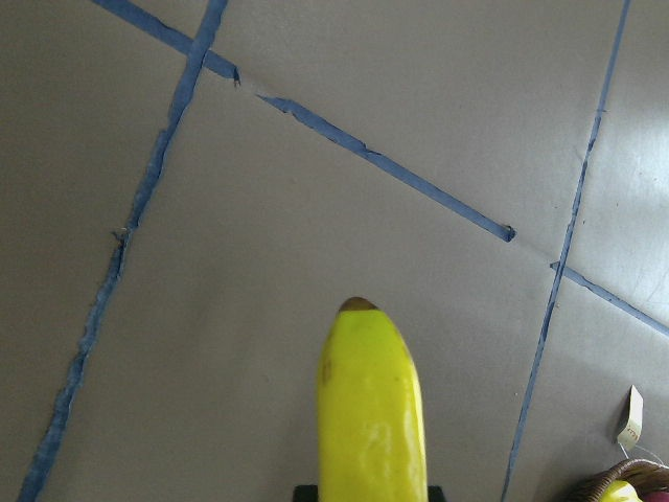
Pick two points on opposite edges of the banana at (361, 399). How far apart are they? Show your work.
Actual size ≈ 3.1 cm
Edge pixels: (318, 401), (420, 398)
Apparent size = sqrt((420 - 318)^2 + (401 - 398)^2) = 102 px
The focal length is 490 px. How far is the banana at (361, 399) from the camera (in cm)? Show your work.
Distance = focal length * actual size / apparent size = 490 * 3.1 / 102 = 14.9 cm
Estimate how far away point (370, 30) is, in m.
0.336
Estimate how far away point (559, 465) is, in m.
0.513
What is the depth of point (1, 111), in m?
0.221
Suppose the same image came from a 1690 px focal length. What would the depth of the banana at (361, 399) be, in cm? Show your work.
Distance = focal length * actual size / apparent size = 1690 * 3.1 / 102 = 51.4 cm
